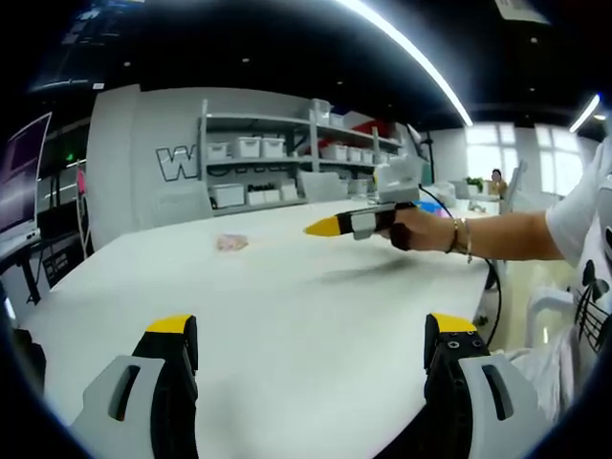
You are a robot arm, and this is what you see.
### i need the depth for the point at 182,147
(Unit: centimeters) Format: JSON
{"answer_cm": 218}

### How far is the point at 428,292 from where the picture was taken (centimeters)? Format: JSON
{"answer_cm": 21}

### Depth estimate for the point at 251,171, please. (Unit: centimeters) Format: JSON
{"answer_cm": 286}

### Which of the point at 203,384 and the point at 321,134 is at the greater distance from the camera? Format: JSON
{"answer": "point at 321,134"}

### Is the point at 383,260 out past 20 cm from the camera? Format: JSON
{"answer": true}

